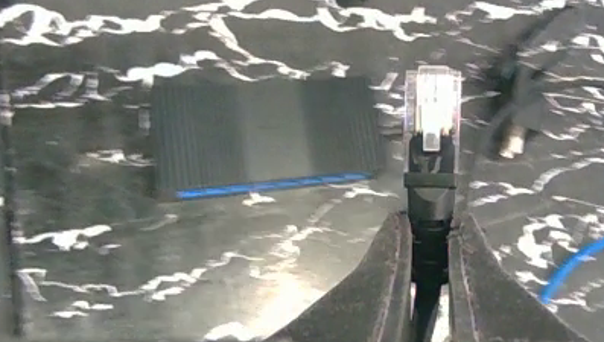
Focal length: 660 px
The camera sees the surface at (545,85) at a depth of 498mm.
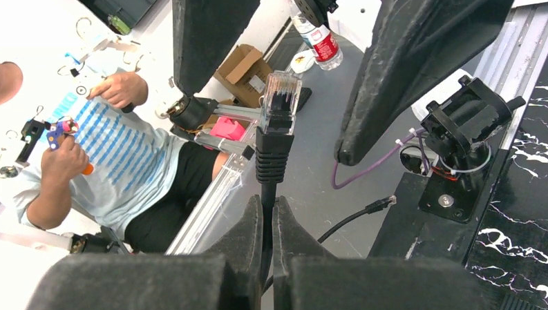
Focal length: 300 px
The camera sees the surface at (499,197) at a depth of 401mm.
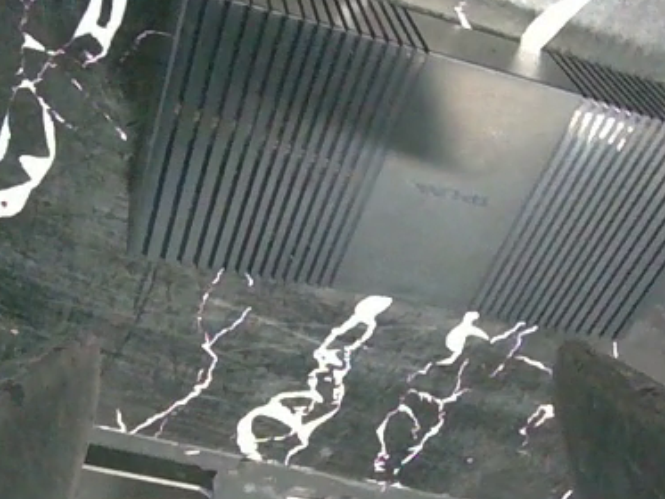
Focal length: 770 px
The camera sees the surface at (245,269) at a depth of 189mm.
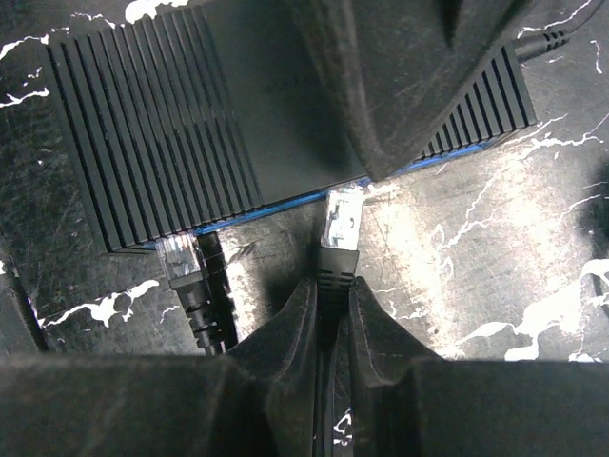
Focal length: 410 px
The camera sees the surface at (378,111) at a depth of 76mm.
